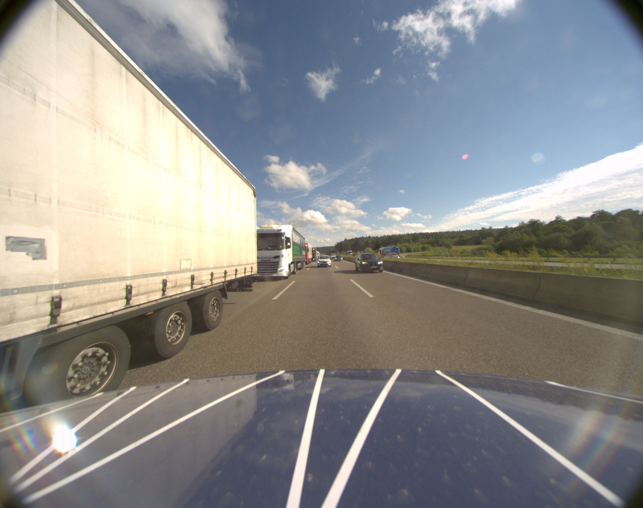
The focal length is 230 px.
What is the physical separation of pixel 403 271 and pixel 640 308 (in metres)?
13.6

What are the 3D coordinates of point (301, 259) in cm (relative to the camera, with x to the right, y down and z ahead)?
(-225, 30, 2399)

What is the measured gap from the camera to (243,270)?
21.7ft

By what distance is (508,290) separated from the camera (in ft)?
26.3

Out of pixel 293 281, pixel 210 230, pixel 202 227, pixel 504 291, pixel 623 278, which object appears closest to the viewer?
pixel 202 227

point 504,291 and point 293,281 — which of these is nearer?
point 504,291

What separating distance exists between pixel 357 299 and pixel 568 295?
5.81 meters

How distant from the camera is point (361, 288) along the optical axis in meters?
10.9

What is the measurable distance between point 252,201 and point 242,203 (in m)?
0.96

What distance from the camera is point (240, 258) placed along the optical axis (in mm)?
6370

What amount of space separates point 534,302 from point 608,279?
6.15ft

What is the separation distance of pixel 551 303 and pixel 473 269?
185 inches

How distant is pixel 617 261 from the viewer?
68.2ft

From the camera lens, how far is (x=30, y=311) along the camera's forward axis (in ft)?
5.97

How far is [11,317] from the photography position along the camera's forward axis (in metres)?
1.69

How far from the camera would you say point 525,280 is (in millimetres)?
7406

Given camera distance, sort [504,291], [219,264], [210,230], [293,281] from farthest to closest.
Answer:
[293,281]
[504,291]
[219,264]
[210,230]

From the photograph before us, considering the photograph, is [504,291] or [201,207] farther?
[504,291]

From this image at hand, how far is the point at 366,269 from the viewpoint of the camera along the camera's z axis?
19306mm

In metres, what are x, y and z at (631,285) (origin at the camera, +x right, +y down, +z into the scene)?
(6.96, 0.66, 5.09)

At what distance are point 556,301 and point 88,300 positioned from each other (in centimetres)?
979

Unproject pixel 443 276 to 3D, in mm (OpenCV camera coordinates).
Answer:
(6654, 1086, 12430)

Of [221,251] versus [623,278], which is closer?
[221,251]
